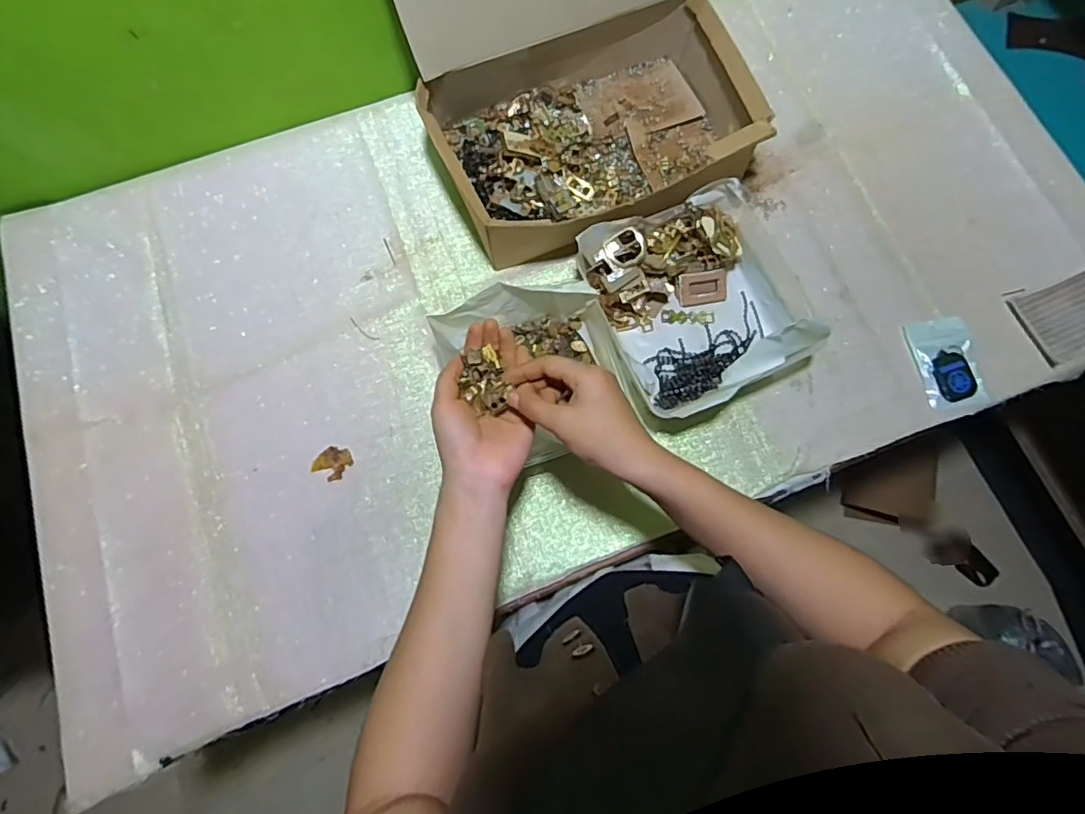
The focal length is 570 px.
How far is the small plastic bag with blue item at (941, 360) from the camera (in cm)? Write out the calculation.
Edges: (929, 320), (960, 416)
True size ~ 11.0 cm
Size in pixels = sqrt((960 - 929)**2 + (416 - 320)**2) = 101 px
Distance from the camera = focal length * true size / size in pixels = 570 * 11.0 / 101 = 62.1 cm
